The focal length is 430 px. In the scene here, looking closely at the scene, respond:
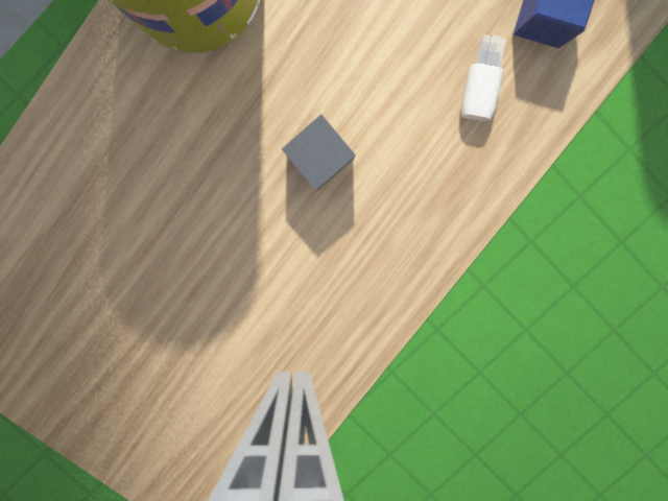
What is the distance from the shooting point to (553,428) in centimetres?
25.6

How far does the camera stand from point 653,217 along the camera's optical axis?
0.795 feet

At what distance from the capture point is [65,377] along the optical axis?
25.0 cm

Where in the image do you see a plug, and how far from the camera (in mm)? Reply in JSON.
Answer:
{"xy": [483, 79], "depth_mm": 221}

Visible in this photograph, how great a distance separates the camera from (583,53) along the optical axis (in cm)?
23.1

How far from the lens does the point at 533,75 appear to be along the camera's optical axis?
0.762 ft

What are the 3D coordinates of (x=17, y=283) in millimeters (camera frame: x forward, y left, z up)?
(243, 179, -19)

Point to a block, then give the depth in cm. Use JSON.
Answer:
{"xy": [318, 152], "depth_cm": 21.1}

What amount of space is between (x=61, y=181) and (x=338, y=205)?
0.154m

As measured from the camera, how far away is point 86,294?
244 millimetres

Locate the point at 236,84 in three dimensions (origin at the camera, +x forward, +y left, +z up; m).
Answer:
(0.232, 0.053, 0.090)

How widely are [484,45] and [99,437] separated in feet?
1.009

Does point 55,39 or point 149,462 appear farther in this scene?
point 149,462

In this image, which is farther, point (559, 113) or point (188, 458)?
point (188, 458)

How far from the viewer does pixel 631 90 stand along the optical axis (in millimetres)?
234

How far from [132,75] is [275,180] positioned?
0.308 ft

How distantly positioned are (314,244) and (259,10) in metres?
0.128

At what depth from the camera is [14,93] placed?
232mm
